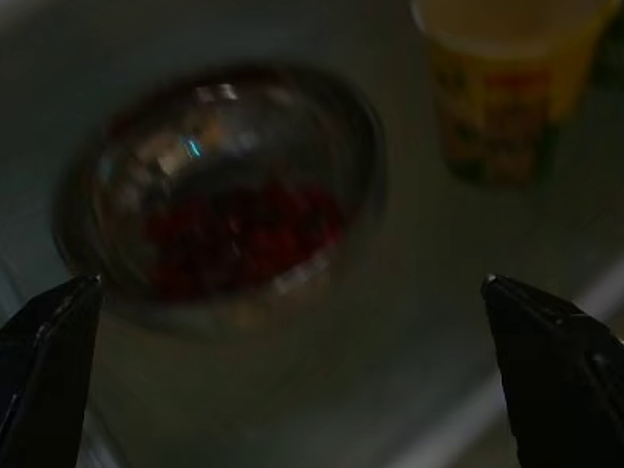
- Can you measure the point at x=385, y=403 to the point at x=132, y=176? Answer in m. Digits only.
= 0.170
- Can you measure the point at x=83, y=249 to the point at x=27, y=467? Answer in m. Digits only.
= 0.232
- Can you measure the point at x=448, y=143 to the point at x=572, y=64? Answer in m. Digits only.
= 0.073
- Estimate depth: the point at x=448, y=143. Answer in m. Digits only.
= 0.343
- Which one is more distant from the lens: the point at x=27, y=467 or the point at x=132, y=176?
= point at x=132, y=176
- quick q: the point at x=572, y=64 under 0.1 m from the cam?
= no
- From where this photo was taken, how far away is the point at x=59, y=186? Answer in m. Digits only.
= 0.302
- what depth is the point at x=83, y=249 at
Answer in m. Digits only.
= 0.289
